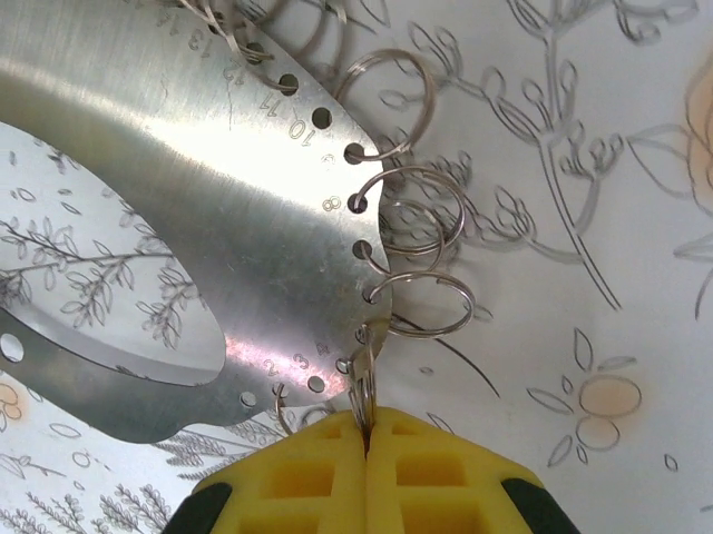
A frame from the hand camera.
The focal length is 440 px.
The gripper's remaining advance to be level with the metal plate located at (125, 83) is 1.3 in.
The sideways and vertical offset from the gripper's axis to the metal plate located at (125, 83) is 2.1 in to the left and 2.7 in up.
